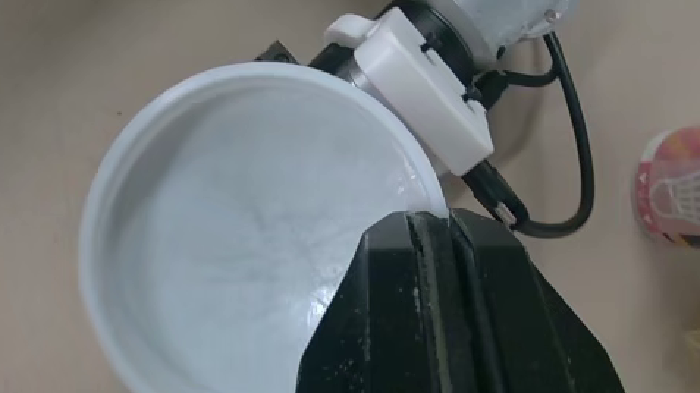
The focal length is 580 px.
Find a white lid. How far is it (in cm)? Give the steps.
Pixel: (235, 198)
Edge pixels: (134, 392), (345, 82)
Size in pixels = √((345 − 134)² + (392 − 82)²) = 375 px
Actual size ≈ 6.4 cm
Depth = focal length × actual size / size in pixels = 580 × 6.4 / 375 = 9.9 cm
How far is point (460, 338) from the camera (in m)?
0.064
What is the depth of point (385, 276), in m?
0.070
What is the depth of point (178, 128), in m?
0.102
